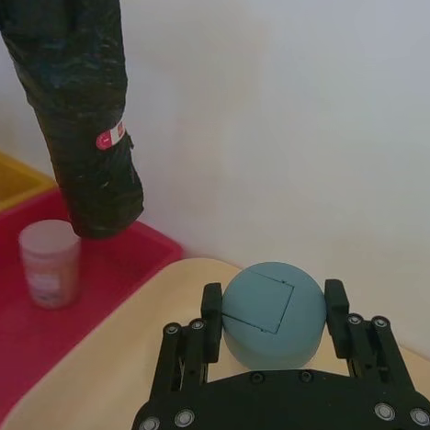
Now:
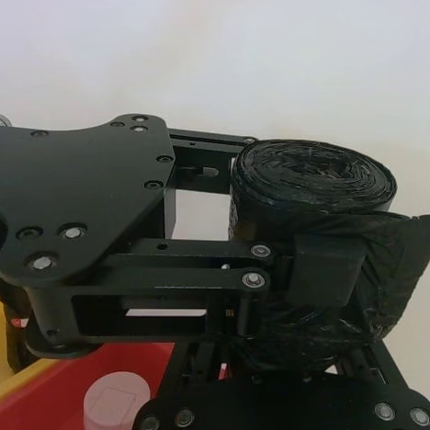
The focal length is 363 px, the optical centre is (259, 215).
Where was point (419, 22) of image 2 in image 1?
out of view
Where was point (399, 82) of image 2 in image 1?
out of view
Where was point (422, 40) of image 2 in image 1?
out of view
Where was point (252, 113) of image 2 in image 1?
out of view
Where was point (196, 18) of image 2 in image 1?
out of view
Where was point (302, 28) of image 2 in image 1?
out of view
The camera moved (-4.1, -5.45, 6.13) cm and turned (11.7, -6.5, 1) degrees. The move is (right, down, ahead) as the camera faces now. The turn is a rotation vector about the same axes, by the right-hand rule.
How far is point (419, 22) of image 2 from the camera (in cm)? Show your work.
Match in image 1: out of view, so can't triangulate
Depth ≈ 19.5 cm
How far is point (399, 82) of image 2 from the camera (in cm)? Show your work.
Match in image 1: out of view, so can't triangulate
Depth ≈ 20.8 cm
